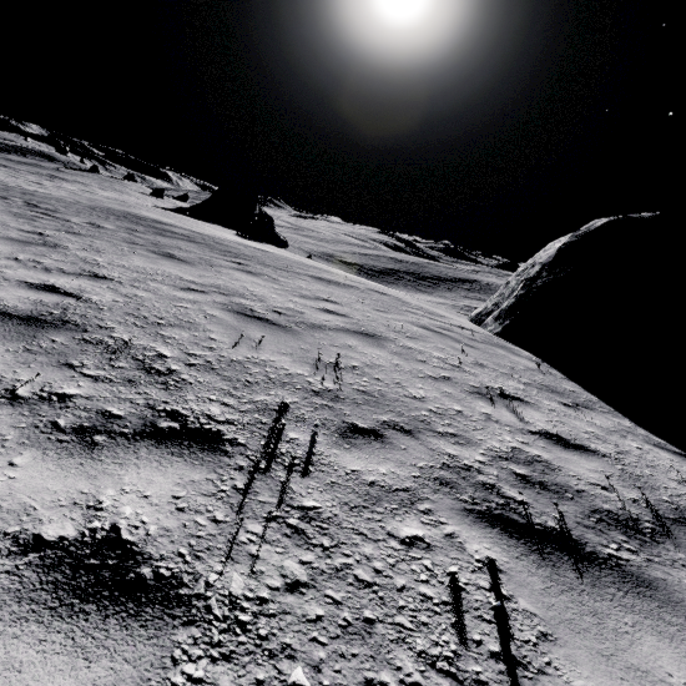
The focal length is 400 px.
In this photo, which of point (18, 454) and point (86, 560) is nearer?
point (86, 560)

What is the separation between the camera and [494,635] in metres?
1.72

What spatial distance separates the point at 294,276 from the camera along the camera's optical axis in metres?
10.3

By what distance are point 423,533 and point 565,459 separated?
2.22 meters

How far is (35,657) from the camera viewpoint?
116cm

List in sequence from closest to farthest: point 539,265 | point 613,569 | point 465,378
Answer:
point 613,569 → point 465,378 → point 539,265

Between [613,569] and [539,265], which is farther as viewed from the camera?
[539,265]

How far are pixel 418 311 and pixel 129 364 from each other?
8.14 meters

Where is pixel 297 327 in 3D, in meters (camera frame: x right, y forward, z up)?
(-0.64, 5.54, 0.22)

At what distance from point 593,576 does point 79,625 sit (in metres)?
2.50

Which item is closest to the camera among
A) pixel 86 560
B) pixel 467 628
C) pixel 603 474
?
pixel 86 560

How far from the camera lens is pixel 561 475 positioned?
3430 millimetres

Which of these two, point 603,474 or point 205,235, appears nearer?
point 603,474

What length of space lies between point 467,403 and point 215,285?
183 inches

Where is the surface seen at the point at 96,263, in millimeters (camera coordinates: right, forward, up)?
(-3934, 6201, 1266)

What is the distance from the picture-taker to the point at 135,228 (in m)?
11.7

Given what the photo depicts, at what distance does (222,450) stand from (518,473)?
2.33 m

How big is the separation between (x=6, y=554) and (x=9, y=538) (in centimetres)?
8

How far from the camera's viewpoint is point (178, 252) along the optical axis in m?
9.36

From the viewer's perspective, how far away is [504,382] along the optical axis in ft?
19.5

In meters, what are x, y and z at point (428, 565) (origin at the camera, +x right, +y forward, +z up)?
(0.42, 2.00, -1.10)

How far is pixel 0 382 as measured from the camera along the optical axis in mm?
2461

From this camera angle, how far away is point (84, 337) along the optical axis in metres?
3.45
